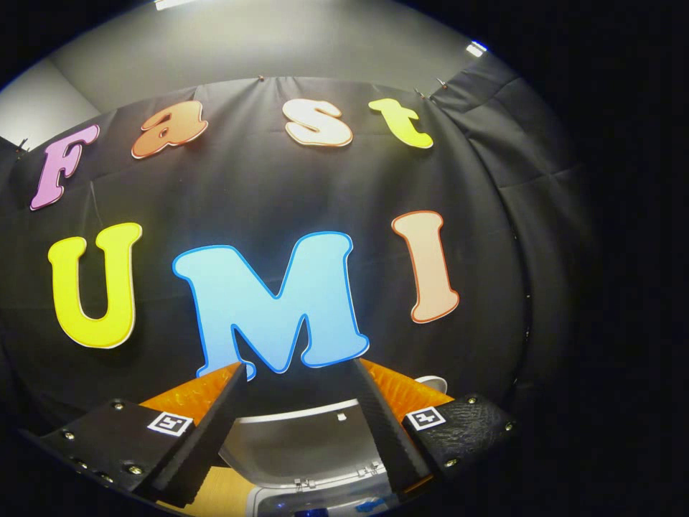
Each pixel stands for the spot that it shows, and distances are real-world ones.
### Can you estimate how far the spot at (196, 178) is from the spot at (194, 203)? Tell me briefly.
Somewhere around 71 mm.

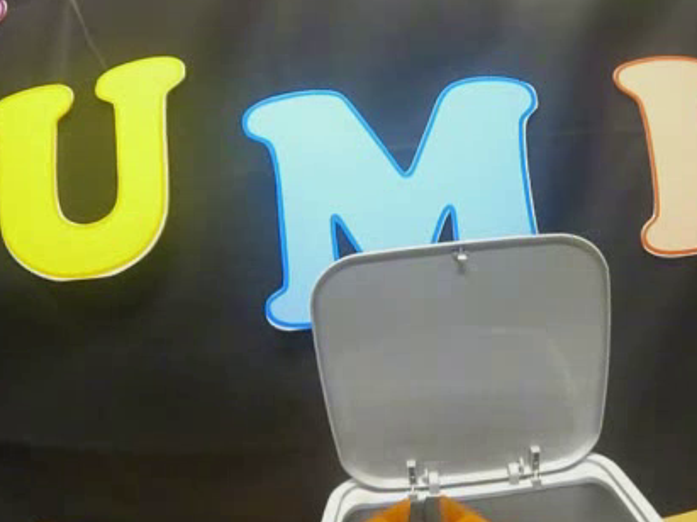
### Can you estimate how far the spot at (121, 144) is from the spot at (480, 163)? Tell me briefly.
Somewhere around 438 mm.

